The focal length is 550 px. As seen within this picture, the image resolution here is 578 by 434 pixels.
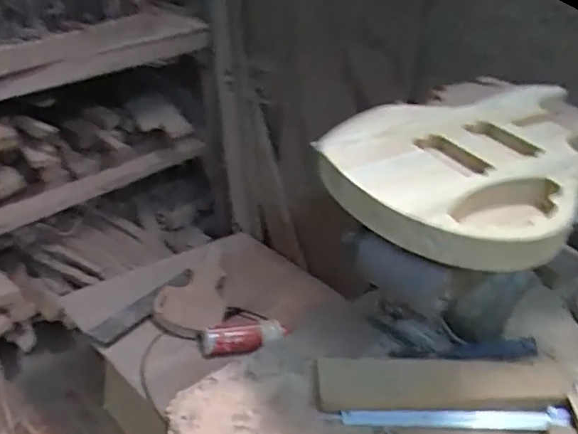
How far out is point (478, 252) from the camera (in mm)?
554

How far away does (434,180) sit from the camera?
2.044ft

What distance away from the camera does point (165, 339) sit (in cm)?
129.4

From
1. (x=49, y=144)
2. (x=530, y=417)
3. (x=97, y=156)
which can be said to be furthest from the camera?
(x=97, y=156)

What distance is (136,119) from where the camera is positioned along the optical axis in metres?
1.534

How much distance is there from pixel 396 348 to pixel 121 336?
2.392 feet

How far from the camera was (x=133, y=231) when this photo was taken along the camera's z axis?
5.447ft

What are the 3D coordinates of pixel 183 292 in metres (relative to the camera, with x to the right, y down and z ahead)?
(-0.270, 0.193, 1.396)

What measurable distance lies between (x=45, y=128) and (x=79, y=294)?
446 millimetres

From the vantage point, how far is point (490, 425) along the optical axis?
0.721 m

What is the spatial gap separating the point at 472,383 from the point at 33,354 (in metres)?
1.323

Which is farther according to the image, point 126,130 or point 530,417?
point 126,130

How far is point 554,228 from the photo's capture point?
0.564m

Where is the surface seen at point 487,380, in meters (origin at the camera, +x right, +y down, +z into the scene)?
(0.275, 0.226, 0.753)

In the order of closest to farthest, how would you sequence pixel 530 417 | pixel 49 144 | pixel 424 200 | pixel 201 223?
pixel 424 200, pixel 530 417, pixel 49 144, pixel 201 223

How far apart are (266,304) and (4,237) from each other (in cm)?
67.7

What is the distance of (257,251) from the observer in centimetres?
162.6

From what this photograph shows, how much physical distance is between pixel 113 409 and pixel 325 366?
0.947 m

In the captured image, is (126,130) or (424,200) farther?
(126,130)

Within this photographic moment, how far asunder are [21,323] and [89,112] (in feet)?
1.968

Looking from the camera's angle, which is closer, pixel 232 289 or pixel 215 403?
pixel 215 403

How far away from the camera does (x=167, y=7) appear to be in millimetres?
1384

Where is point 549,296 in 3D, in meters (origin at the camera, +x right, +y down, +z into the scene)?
(0.462, 0.140, 0.958)
